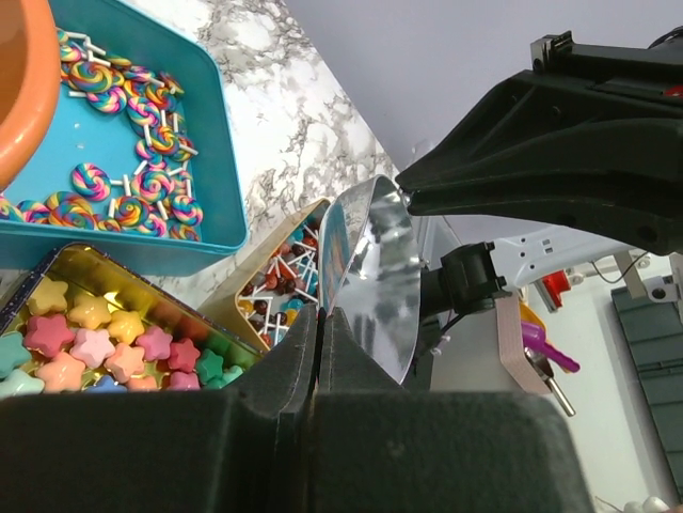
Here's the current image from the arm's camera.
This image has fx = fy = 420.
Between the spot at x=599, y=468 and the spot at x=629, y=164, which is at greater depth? spot at x=599, y=468
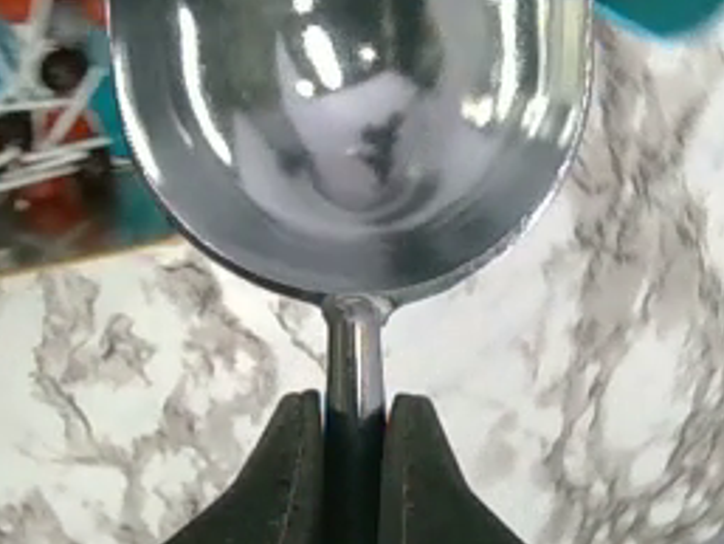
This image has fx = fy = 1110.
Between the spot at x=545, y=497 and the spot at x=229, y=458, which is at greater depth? spot at x=545, y=497
